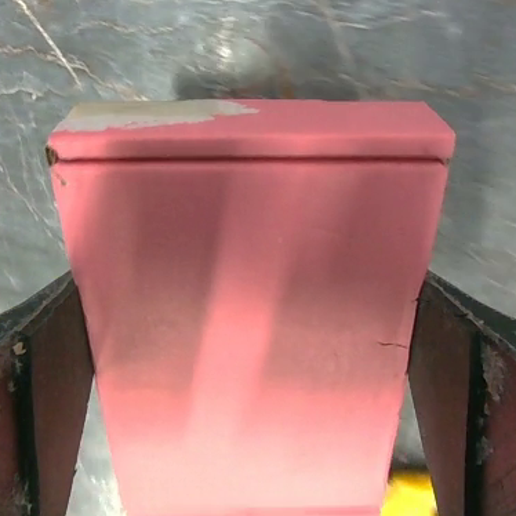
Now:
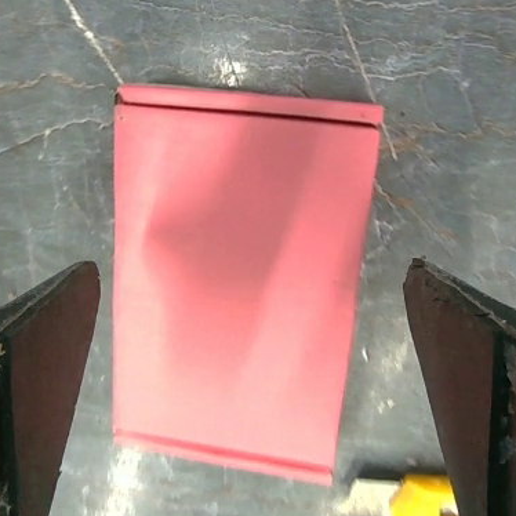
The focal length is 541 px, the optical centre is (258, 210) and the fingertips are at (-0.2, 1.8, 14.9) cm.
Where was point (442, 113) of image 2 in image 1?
[427, 67]
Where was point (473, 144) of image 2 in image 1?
[465, 102]
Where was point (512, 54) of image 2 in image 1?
out of view
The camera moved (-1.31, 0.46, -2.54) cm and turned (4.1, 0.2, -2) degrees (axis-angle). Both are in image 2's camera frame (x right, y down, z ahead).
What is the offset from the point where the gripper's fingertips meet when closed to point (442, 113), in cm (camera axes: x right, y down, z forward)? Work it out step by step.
In image 1: (427, 67)
Lens distortion: small
Corrected for the turn = (427, 67) rotated by (-4.1, -0.2, 2) degrees = (426, 114)
Shift in x = 426 - 442 = -16 px
Pixels from centre = 426 - 258 = 168 px
Depth = (focal length * move right - pixels from centre * move ahead) / shift = (541 * (-1.31) - 168 * (-2.54)) / (-16) = (-708.71 - (-426.72)) / (-16) = -281.99 / (-16) = 17.6 cm
Right of the camera = (x - centre x) * depth / focal length = (442 - 258) * 17.6 / 541 = 6.0 cm
Down from the camera = (y - centre y) * depth / focal length = (113 - 210) * 17.6 / 541 = -3.2 cm
Offset = (right, down, depth) - fingertips = (6.0, -3.2, 17.6) - (-0.2, 1.8, 14.9) = (6.2, -5.0, 2.7) cm
Between the fingers? no
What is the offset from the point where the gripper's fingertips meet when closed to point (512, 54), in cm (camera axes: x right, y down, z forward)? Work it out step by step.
In image 1: out of view, so can't triangulate
Depth ≈ 16.5 cm
Right of the camera = (x - centre x) * depth / focal length = (512 - 258) * 16.5 / 541 = 7.7 cm
Down from the camera = (y - centre y) * depth / focal length = (54 - 210) * 16.5 / 541 = -4.8 cm
Offset = (right, down, depth) - fingertips = (7.7, -4.8, 16.5) - (-0.2, 1.8, 14.9) = (7.9, -6.6, 1.6) cm
Between the fingers? no
